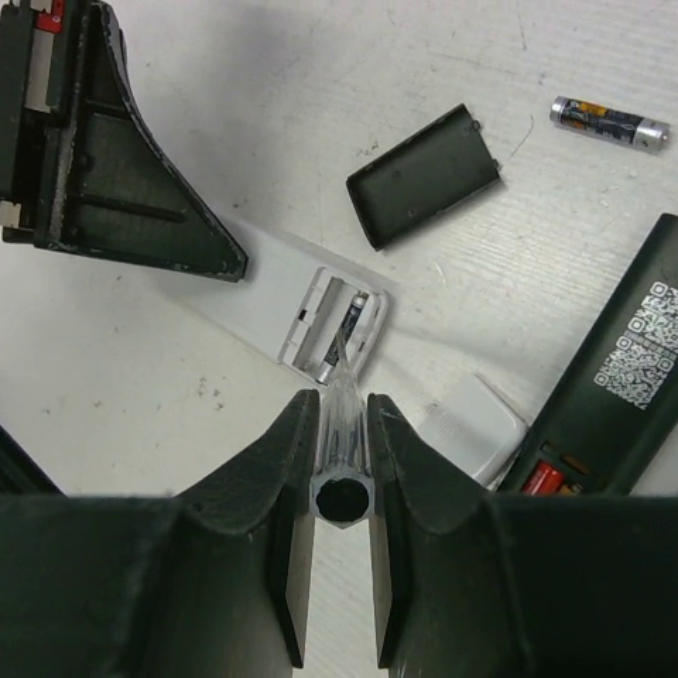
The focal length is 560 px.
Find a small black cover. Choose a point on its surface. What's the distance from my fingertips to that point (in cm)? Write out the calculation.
Where the fingertips would meet: pixel (342, 407), depth ≈ 14.9 cm
Small black cover: pixel (442, 165), depth ≈ 23.9 cm
Forward = object depth − fingertip depth = 23.9 − 14.9 = 9.0 cm
Right of the fingertips ≈ 4.2 cm
Down from the fingertips ≈ -9.2 cm
Straight-line distance = √(forward² + right² + down²) = √(9.0² + 4.2² + (-9.2)²) = 13.5 cm
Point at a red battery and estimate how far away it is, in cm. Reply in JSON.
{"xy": [545, 480], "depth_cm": 20.2}
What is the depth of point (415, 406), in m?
0.241
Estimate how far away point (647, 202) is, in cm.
20.3
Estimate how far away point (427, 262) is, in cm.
24.4
